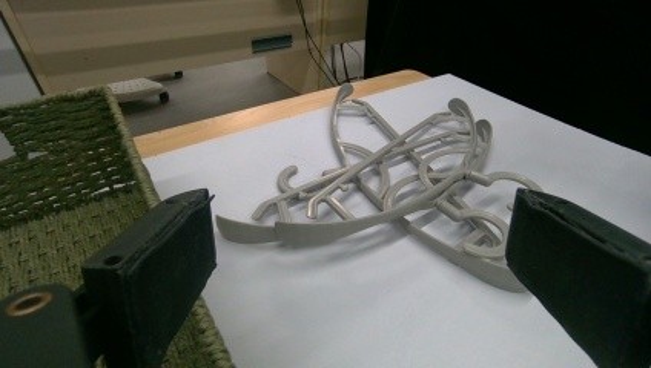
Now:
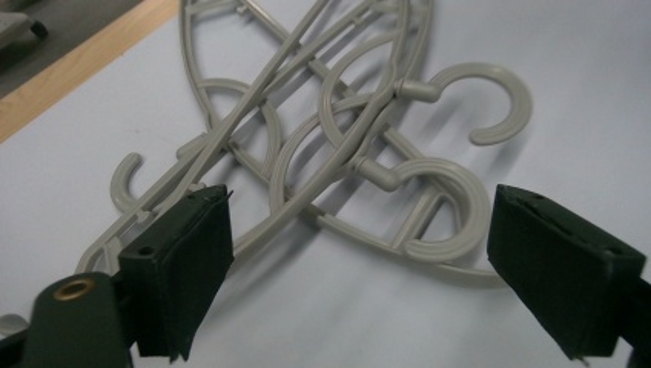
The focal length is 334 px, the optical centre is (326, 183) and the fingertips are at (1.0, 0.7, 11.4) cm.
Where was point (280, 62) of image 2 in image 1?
[393, 146]
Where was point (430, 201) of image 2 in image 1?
[478, 235]
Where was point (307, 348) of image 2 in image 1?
[391, 290]
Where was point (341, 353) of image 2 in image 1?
[412, 297]
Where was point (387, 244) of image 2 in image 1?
[450, 248]
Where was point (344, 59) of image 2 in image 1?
[432, 155]
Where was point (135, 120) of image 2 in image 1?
[295, 150]
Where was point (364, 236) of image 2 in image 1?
[437, 241]
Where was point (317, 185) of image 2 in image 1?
[414, 205]
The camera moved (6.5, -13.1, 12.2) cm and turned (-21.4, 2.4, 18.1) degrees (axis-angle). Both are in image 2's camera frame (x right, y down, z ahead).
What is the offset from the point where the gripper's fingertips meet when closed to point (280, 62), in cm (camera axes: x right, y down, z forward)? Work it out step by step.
Same point in image 1: (393, 146)
Lens distortion: small
With the camera's turn undone = (393, 146) rotated by (21.4, -2.4, -18.1) degrees = (349, -10)
Shift in y = -10 - 62 = -72 px
Pixels from centre = -10 - 183 = -193 px
Depth = (focal length * move down - pixels from centre * move ahead) / shift = (334 * (-13.1) - (-193) * 12.2) / (-72) = (-4375.4 - (-2354.6)) / (-72) = -2020.8 / (-72) = 28.1 cm
Right of the camera = (x - centre x) * depth / focal length = (280 - 326) * 28.1 / 334 = -3.9 cm
Down from the camera = (y - centre y) * depth / focal length = (62 - 183) * 28.1 / 334 = -10.2 cm
Offset = (right, down, depth) - fingertips = (-3.9, -10.2, 28.1) - (1.0, 0.7, 11.4) = (-4.9, -10.9, 16.7) cm
Between the fingers? no
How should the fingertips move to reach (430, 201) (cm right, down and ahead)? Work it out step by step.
Same point in image 1: (478, 235)
Lens distortion: small
With the camera's turn undone = (478, 235) rotated by (21.4, -2.4, -18.1) degrees = (456, 62)
Shift in y = 62 - 201 = -139 px
Pixels from centre = 62 - 183 = -121 px
Depth = (focal length * move down - pixels from centre * move ahead) / shift = (334 * (-13.1) - (-121) * 12.2) / (-139) = (-4375.4 - (-1476.2)) / (-139) = -2899.2 / (-139) = 20.9 cm
Right of the camera = (x - centre x) * depth / focal length = (430 - 326) * 20.9 / 334 = 6.5 cm
Down from the camera = (y - centre y) * depth / focal length = (201 - 183) * 20.9 / 334 = 1.1 cm
Offset = (right, down, depth) - fingertips = (6.5, 1.1, 20.9) - (1.0, 0.7, 11.4) = (5.5, 0.4, 9.5) cm
Between the fingers? no
